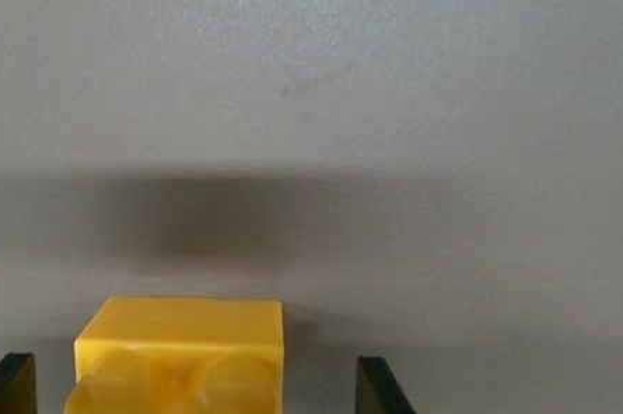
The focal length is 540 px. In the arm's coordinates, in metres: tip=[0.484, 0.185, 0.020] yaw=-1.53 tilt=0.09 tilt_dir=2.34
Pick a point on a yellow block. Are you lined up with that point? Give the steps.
Yellow block: at (186, 340)
Spot straight below the gripper: (198, 367)
Error right in the picture ≈ -0.003 m
Error up in the picture ≈ 0.009 m
Picture right, in the arm's axes = (cos(yaw), sin(yaw)) = (cos(-1.53), sin(-1.53)) = (0.041, -0.999)
Picture up, in the arm's axes = (-sin(yaw), cos(yaw)) = (0.999, 0.041)
Move = error right · picture right + error up · picture up = -0.003 · (0.041, -0.999) + 0.009 · (0.999, 0.041) = (0.009, 0.003) m
Target = tip + move = (0.484, 0.185) + (0.009, 0.003) = (0.493, 0.188) m
Length of the move = √(0.009² + 0.003²) = 0.009 m
Lined up (within 0.02 m)? 0.009 < 0.02, so yes
